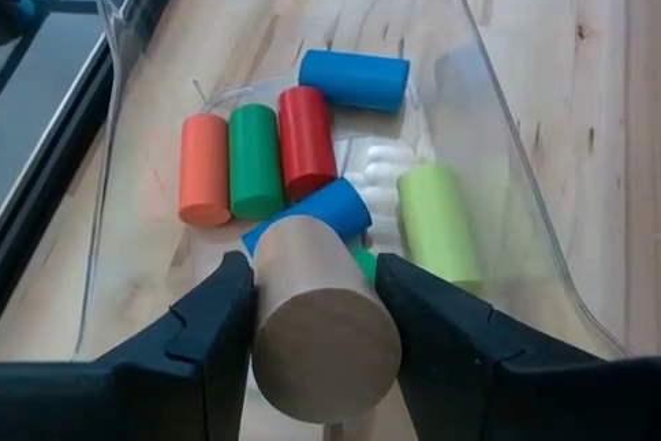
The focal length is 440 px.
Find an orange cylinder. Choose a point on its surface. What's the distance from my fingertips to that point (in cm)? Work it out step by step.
Where the fingertips would meet: pixel (314, 277), depth: about 11.0 cm
Orange cylinder: pixel (202, 168), depth: about 24.8 cm
Ahead = object depth - fingertip depth = 24.8 - 11.0 = 13.8 cm
Right of the fingertips: about -4.9 cm
Down from the fingertips: about -3.7 cm
Distance = sqrt(ahead^2 + right^2 + down^2) = sqrt(13.8^2 + (-4.9)^2 + (-3.7)^2) = 15.1 cm
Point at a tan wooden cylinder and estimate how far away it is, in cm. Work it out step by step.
Pixel: (321, 318)
Edges: (257, 319), (392, 319)
Size in pixels = 392 - 257 = 135 px
True size: about 2.6 cm
Distance from the camera = focal length * true size / size in pixels = 440 * 2.6 / 135 = 8.5 cm
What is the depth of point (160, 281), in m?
0.26
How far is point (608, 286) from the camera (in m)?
0.21
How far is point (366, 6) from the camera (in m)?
0.32
